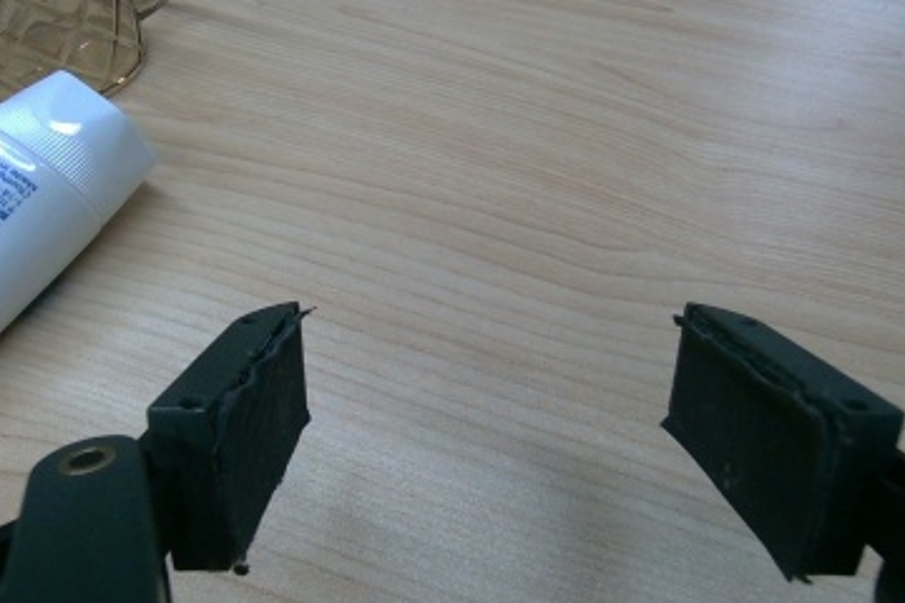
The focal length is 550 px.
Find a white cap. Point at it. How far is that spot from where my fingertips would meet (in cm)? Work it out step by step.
Where the fingertips would meet: at (484, 332), depth ≈ 11.2 cm
White cap: at (66, 124), depth ≈ 14.3 cm
Ahead = object depth - fingertip depth = 14.3 - 11.2 = 3.1 cm
Right of the fingertips ≈ -10.8 cm
Down from the fingertips ≈ -5.3 cm
Straight-line distance = √(ahead² + right² + down²) = √(3.1² + (-10.8)² + (-5.3)²) = 12.4 cm
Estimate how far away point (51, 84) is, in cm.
14.6
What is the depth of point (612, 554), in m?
0.119
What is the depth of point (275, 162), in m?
0.188
